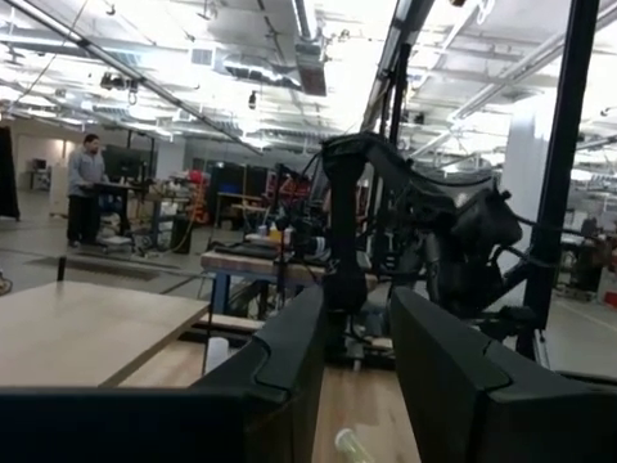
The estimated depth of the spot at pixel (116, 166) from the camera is 5.01 m.
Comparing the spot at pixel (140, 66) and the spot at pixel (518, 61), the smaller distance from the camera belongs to the spot at pixel (518, 61).
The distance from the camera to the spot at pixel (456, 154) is 4.86 m.
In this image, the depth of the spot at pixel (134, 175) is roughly 5.05 m.
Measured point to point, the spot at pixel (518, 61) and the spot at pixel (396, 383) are 4.10 m apart.
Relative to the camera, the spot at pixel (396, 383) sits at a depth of 0.69 m.
